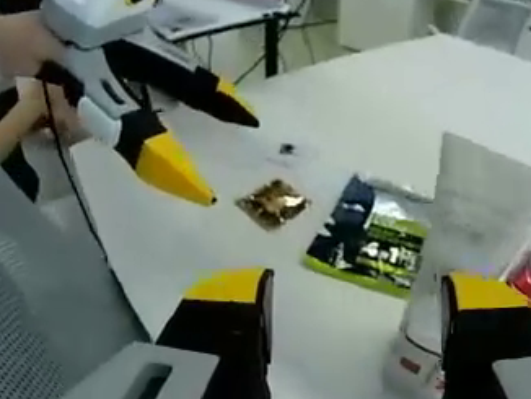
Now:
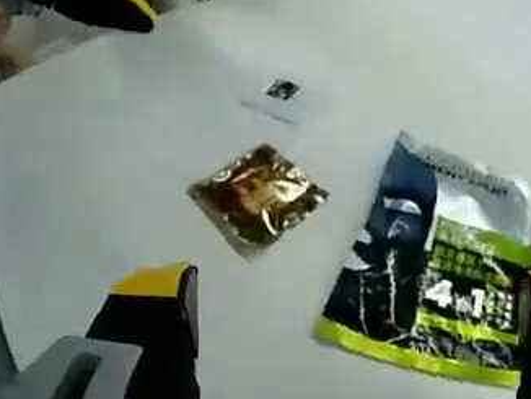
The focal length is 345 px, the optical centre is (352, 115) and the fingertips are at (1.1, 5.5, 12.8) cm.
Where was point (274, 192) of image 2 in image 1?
[283, 202]
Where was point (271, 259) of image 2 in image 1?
[280, 232]
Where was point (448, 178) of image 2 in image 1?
[383, 193]
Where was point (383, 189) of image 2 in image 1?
[343, 199]
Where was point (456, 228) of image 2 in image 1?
[384, 218]
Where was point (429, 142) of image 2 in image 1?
[373, 175]
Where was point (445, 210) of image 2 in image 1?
[378, 209]
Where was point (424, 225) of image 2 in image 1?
[364, 216]
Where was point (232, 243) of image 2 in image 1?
[260, 225]
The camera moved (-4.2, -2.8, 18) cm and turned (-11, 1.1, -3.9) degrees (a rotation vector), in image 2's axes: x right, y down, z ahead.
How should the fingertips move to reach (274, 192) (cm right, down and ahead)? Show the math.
Same point in image 1: (283, 202)
Lens distortion: small
Without the rotation = (283, 202) rotated by (11, -1.1, 3.9) degrees = (275, 129)
Parallax in y = 129 - 192 = -63 px
Pixels from centre = 129 - 115 = 14 px
Depth = (focal length · move down - pixels from centre · move ahead) / parallax = (345 · (-2.8) - 14 · 18) / (-63) = (-966 - 252) / (-63) = -1218 / (-63) = 19.3 cm
Right of the camera ≈ -4.6 cm
Down from the camera ≈ 4.5 cm
From the fingertips = (right, down, depth) - fingertips = (-4.6, 4.5, 19.3) - (1.1, 5.5, 12.8) = (-5.7, -1.0, 6.5) cm
If I closed now, would that point be between the fingertips? no
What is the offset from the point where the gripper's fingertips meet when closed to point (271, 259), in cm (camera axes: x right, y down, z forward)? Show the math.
Same point in image 1: (280, 232)
Lens distortion: large, but it mostly cancels out here
Without the rotation = (280, 232) rotated by (11, -1.1, 3.9) degrees = (271, 157)
Parallax in y = 157 - 259 = -102 px
Pixels from centre = 157 - 115 = 42 px
Depth = (focal length · move down - pixels from centre · move ahead) / parallax = (345 · (-2.8) - 42 · 18) / (-102) = (-966 - 756) / (-102) = -1722 / (-102) = 16.9 cm
Right of the camera ≈ -4.4 cm
Down from the camera ≈ 7.7 cm
From the fingertips = (right, down, depth) - fingertips = (-4.4, 7.7, 16.9) - (1.1, 5.5, 12.8) = (-5.5, 2.2, 4.1) cm
If I closed now, would that point be between the fingertips? no
